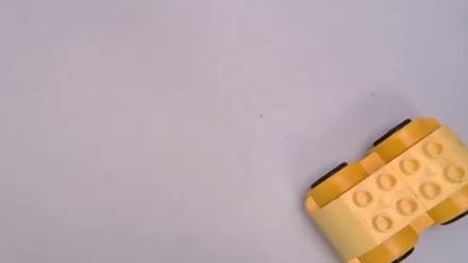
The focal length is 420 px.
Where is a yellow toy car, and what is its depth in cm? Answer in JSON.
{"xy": [420, 179], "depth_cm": 22.4}
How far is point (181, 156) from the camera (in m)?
0.28
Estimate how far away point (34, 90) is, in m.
0.31
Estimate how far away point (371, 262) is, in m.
0.23
